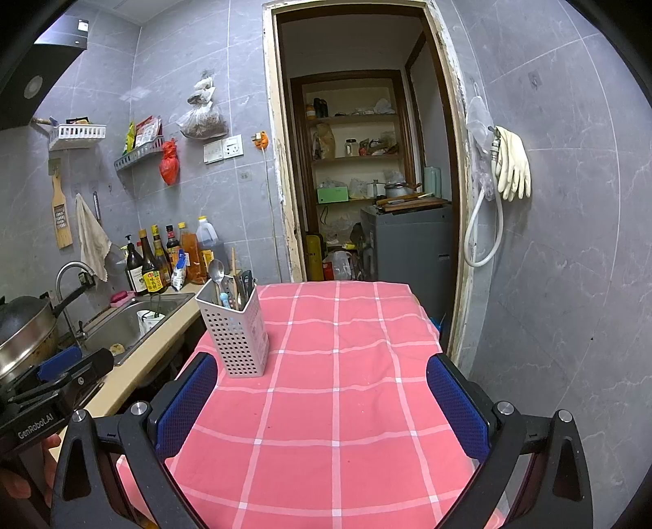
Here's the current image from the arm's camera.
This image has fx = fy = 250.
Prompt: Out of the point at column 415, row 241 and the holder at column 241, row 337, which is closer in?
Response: holder at column 241, row 337

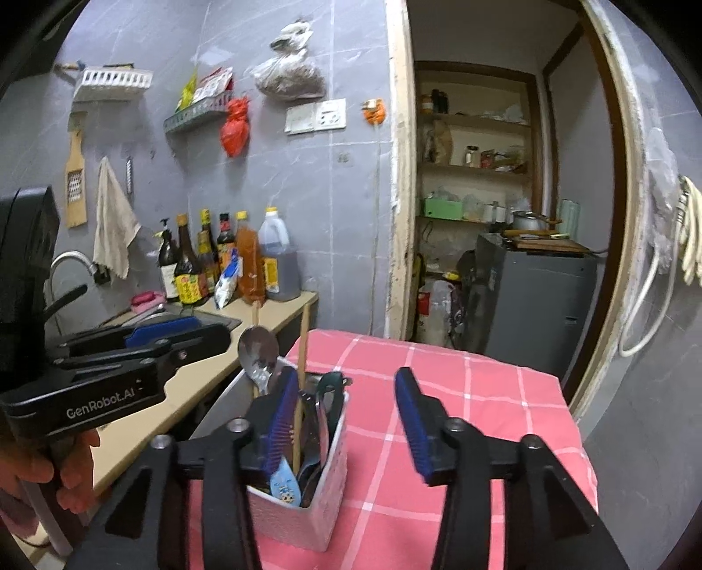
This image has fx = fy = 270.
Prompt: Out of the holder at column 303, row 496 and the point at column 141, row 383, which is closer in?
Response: point at column 141, row 383

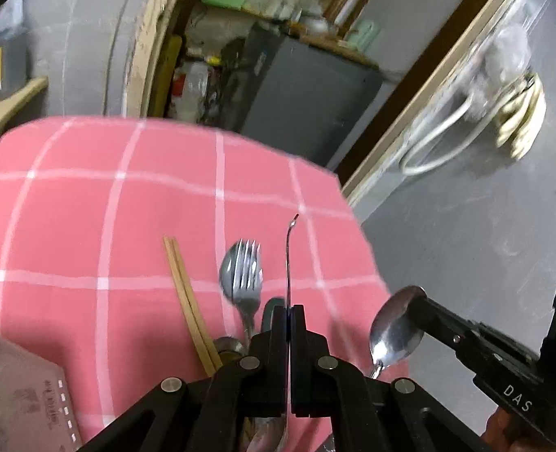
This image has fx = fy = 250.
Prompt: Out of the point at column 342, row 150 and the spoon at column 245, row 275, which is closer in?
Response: spoon at column 245, row 275

